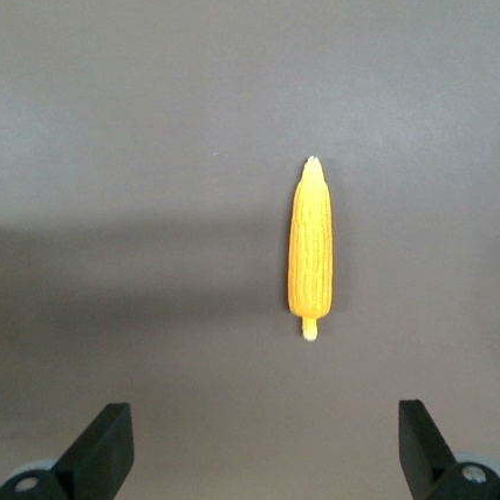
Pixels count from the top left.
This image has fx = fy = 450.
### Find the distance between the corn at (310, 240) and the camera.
49.4 centimeters

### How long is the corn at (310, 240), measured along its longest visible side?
21.1 centimeters

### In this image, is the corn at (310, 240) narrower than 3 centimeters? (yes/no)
no

